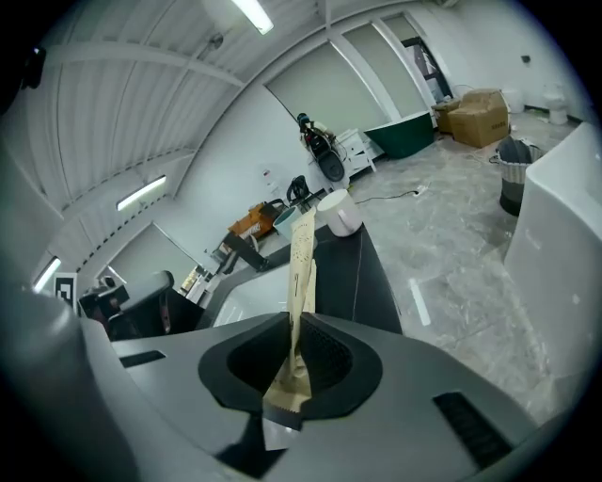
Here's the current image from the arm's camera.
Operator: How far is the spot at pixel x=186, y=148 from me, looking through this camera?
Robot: 2.40 m
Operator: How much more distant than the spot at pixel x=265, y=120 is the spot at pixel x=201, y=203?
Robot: 1.27 m
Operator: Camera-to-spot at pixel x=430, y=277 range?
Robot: 0.71 m
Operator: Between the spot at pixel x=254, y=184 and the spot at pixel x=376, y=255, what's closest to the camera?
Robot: the spot at pixel x=376, y=255
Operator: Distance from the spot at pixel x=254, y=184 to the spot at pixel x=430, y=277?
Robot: 3.44 m
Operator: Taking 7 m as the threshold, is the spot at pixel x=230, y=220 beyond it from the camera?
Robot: no
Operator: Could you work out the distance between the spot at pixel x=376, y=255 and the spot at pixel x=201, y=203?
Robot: 4.58 m
